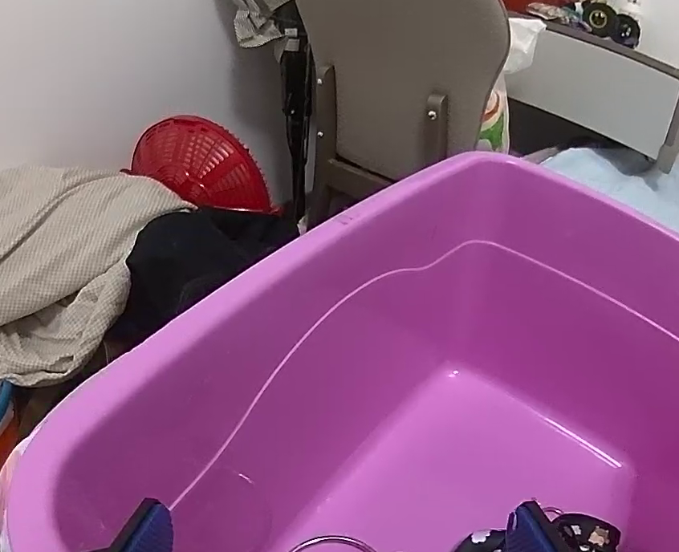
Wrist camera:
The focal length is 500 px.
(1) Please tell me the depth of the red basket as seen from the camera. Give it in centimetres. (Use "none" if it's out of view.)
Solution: 96.8cm.
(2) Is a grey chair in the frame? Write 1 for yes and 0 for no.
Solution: 1
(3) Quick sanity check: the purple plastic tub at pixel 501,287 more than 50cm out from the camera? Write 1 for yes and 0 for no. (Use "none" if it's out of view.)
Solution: 0
